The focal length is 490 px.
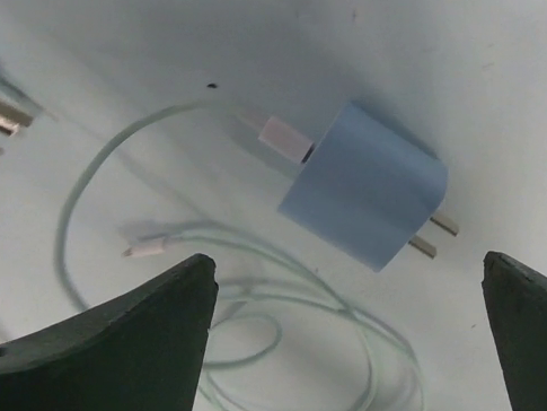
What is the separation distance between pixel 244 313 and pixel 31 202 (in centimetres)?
10.9

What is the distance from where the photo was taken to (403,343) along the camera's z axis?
8.54 inches

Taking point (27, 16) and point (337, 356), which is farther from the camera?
point (337, 356)

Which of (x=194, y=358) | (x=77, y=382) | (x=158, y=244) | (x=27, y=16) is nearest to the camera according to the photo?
(x=77, y=382)

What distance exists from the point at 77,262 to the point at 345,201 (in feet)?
0.503

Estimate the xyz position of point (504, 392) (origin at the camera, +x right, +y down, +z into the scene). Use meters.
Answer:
(0.109, 0.088, 0.214)

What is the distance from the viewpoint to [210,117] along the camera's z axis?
0.187 metres

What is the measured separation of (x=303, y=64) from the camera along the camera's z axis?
16.4 cm

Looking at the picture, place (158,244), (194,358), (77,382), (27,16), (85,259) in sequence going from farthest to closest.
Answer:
(85,259), (158,244), (27,16), (194,358), (77,382)

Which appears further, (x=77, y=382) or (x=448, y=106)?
(x=448, y=106)

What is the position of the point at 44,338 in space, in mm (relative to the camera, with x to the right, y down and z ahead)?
(-39, 23, 91)

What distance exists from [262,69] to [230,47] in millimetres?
13

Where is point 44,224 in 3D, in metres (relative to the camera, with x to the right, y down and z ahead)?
(-0.105, 0.009, 0.245)

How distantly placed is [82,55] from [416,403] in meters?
0.214

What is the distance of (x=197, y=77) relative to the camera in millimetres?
180

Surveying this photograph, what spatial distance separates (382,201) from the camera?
155 mm

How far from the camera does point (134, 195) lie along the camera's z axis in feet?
0.716

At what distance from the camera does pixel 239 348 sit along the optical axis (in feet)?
0.824

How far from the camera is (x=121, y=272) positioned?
24.7cm

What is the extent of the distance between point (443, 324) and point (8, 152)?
0.203 meters

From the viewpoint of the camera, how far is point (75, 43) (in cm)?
18.9

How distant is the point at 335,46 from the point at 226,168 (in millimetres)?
66

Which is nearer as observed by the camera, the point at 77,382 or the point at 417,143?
the point at 77,382
